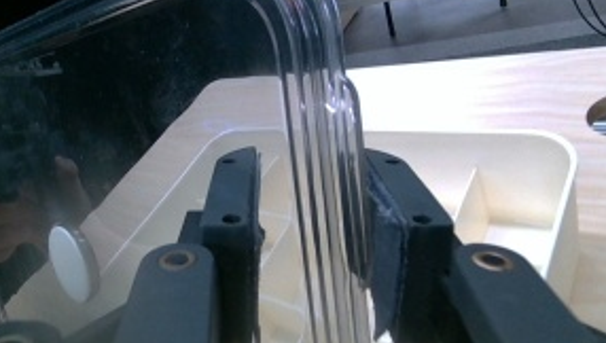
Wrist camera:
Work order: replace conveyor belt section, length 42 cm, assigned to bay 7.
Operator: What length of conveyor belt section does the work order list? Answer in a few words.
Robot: 42 cm
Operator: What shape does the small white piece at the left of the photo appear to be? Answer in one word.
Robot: Oval
Operator: Checking: how far is the box at (x=518, y=159) from my camera right now?
Robot: It's 10.9 in away.
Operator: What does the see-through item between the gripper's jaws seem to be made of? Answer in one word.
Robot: Plastic
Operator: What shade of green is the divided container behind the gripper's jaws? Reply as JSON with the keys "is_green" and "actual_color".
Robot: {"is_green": false, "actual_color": "cream"}
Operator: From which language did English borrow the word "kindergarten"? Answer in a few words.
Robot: From German
